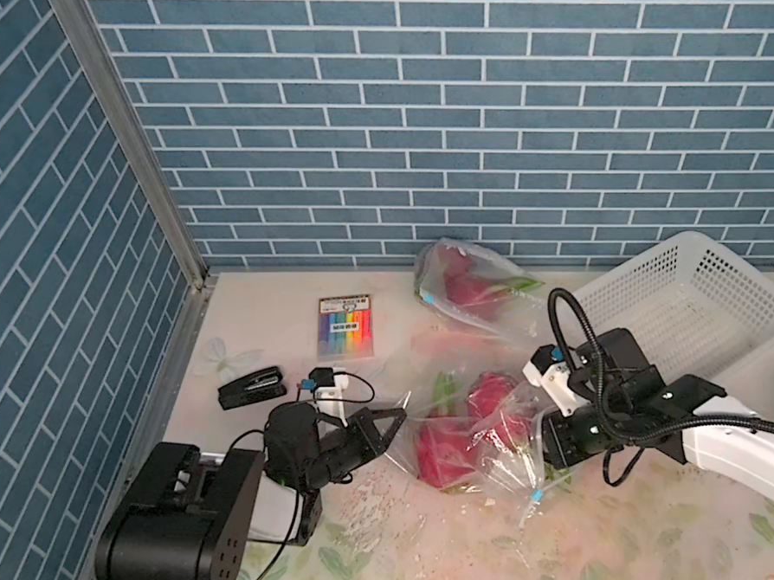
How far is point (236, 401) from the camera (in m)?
1.026
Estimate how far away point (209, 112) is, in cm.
100.9
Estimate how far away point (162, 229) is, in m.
1.155
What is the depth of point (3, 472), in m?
0.757
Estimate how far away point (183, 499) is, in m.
0.558
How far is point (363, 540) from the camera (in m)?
0.897
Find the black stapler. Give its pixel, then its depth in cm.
(264, 384), 104.1 cm
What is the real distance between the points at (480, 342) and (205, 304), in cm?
52.8
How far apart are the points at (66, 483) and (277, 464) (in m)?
0.347
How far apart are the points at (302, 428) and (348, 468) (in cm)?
12.0
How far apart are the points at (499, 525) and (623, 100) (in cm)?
67.2
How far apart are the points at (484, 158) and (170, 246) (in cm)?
60.8
